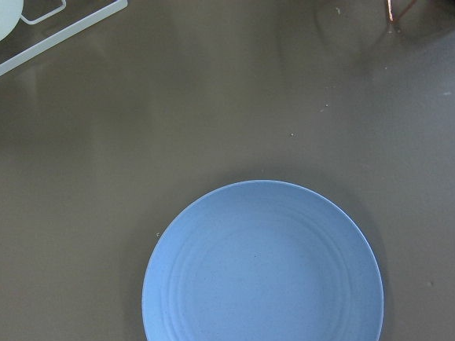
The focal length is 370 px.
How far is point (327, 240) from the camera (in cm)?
36.2
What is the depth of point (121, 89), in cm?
38.0
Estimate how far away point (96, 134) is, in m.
0.376
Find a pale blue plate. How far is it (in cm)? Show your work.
Pixel: (262, 280)
Edge pixels: (144, 278), (382, 278)
Span in pixels = 382 - 144 = 238 px
True span ~ 22.5 cm
Distance = focal length * true span / span in pixels = 370 * 22.5 / 238 = 35.0 cm
